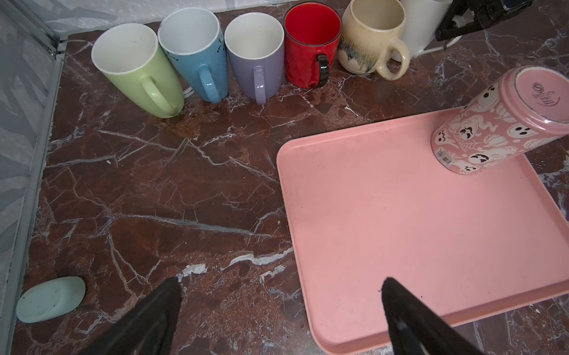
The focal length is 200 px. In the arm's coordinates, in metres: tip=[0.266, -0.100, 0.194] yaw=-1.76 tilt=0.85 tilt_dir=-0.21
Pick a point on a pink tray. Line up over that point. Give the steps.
Pink tray: pixel (469, 238)
Going straight down, the gripper lands at: (281, 270)
Offset right in the image ≈ 0.264 m
Offset up in the image ≈ 0.037 m
Image right, in the arm's axes = (cos(yaw), sin(yaw)) = (cos(-1.76), sin(-1.76)) = (-0.188, -0.982)
Image up, in the arm's axes = (-sin(yaw), cos(yaw)) = (0.982, -0.188)
Move = offset right × image right + offset up × image up = 0.264 × (-0.188, -0.982) + 0.037 × (0.982, -0.188) = (-0.013, -0.266) m
Goal = tip + move = (0.266, -0.100) + (-0.013, -0.266) = (0.253, -0.366) m
Length of the move = √((-0.013)² + (-0.266)²) = 0.266 m
Lined up before moving (within 0.02 m)? 0.266 ≥ 0.02, so no
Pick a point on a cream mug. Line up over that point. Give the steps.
Cream mug: pixel (374, 19)
Going straight down, the gripper lands at: (281, 270)
Offset right in the image ≈ 0.159 m
Offset up in the image ≈ 0.368 m
Image right, in the arm's axes = (cos(yaw), sin(yaw)) = (cos(-1.76), sin(-1.76)) = (-0.188, -0.982)
Image up, in the arm's axes = (-sin(yaw), cos(yaw)) = (0.982, -0.188)
Move = offset right × image right + offset up × image up = 0.159 × (-0.188, -0.982) + 0.368 × (0.982, -0.188) = (0.331, -0.225) m
Goal = tip + move = (0.266, -0.100) + (0.331, -0.225) = (0.597, -0.325) m
Length of the move = √(0.331² + (-0.225)²) = 0.400 m
Lined up before moving (within 0.02 m)? 0.400 ≥ 0.02, so no
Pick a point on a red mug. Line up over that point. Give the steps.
Red mug: pixel (313, 22)
Going straight down, the gripper lands at: (281, 270)
Offset right in the image ≈ 0.053 m
Offset up in the image ≈ 0.351 m
Image right, in the arm's axes = (cos(yaw), sin(yaw)) = (cos(-1.76), sin(-1.76)) = (-0.188, -0.982)
Image up, in the arm's axes = (-sin(yaw), cos(yaw)) = (0.982, -0.188)
Move = offset right × image right + offset up × image up = 0.053 × (-0.188, -0.982) + 0.351 × (0.982, -0.188) = (0.335, -0.118) m
Goal = tip + move = (0.266, -0.100) + (0.335, -0.118) = (0.601, -0.218) m
Length of the move = √(0.335² + (-0.118)²) = 0.355 m
Lined up before moving (within 0.02 m)? 0.355 ≥ 0.02, so no
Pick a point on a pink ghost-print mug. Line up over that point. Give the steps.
Pink ghost-print mug: pixel (516, 116)
Going straight down, the gripper lands at: (281, 270)
Offset right in the image ≈ 0.251 m
Offset up in the image ≈ 0.145 m
Image right, in the arm's axes = (cos(yaw), sin(yaw)) = (cos(-1.76), sin(-1.76)) = (-0.188, -0.982)
Image up, in the arm's axes = (-sin(yaw), cos(yaw)) = (0.982, -0.188)
Move = offset right × image right + offset up × image up = 0.251 × (-0.188, -0.982) + 0.145 × (0.982, -0.188) = (0.095, -0.274) m
Goal = tip + move = (0.266, -0.100) + (0.095, -0.274) = (0.361, -0.374) m
Length of the move = √(0.095² + (-0.274)²) = 0.290 m
Lined up before moving (within 0.02 m)? 0.290 ≥ 0.02, so no
